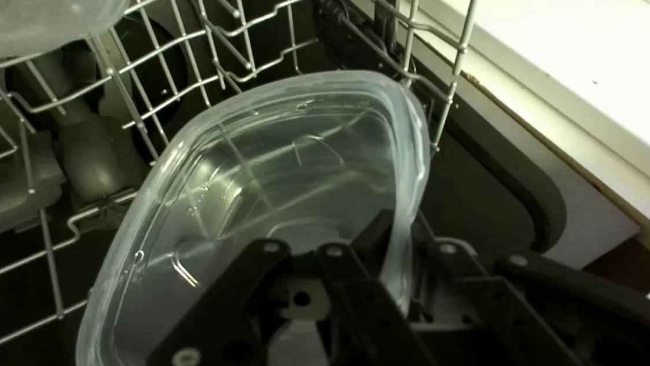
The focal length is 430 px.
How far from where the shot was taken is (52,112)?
33.6 cm

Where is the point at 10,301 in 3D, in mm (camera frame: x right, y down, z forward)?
(-235, 89, 313)

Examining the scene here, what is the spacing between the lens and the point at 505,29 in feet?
1.209

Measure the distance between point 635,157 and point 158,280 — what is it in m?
0.311

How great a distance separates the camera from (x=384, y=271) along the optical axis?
0.118 metres

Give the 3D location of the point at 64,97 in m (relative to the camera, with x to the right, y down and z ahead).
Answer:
(-0.203, -0.066, 0.330)

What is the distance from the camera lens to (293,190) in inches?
9.05

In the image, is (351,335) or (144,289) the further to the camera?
(144,289)

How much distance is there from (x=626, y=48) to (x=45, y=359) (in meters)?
0.490

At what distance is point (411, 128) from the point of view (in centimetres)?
17.3

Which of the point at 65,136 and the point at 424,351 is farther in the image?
the point at 65,136

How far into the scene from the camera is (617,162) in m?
0.302

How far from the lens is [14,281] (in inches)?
12.69

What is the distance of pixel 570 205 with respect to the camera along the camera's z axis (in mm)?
288

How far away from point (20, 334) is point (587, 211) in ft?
1.302

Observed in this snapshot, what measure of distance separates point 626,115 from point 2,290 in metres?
0.470

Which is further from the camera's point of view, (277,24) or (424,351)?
(277,24)

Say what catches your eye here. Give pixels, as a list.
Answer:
- clear container (280, 179)
- wire rack (461, 48)
